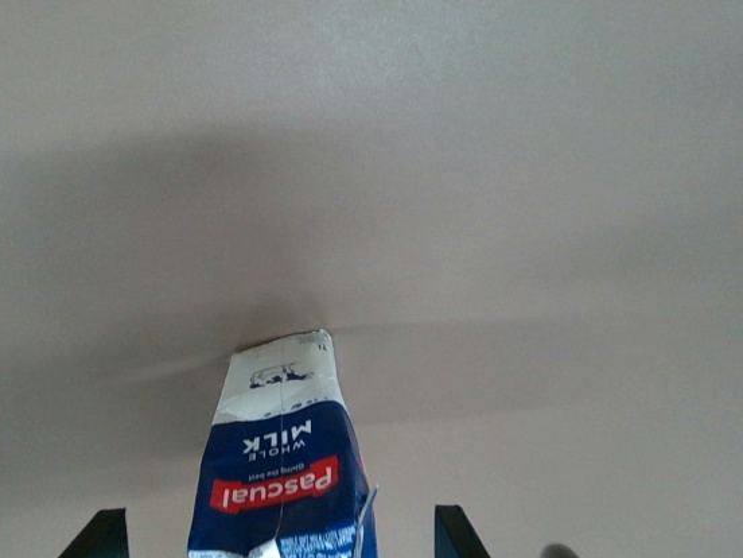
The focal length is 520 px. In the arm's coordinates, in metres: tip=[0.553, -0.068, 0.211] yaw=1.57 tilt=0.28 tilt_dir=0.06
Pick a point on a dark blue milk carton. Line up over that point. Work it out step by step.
Dark blue milk carton: at (283, 551)
Where the gripper would land: (290, 292)
Offset right in the image ≈ -0.001 m
Offset up in the image ≈ -0.034 m
Image right, in the arm's axes = (cos(yaw), sin(yaw)) = (cos(1.57), sin(1.57)) = (0.001, 1.000)
Image up, in the arm's axes = (-sin(yaw), cos(yaw)) = (-1.000, 0.001)
Move = offset right * image right + offset up * image up = -0.001 * (0.001, 1.000) + (-0.034) * (-1.000, 0.001) = (0.034, -0.001) m
New position = tip + move = (0.553, -0.068) + (0.034, -0.001) = (0.587, -0.069) m
Distance to move = sqrt(0.034^2 + (-0.001)^2) = 0.034 m
Lined up to begin with (within 0.02 m)? 0.034 >= 0.02, so no
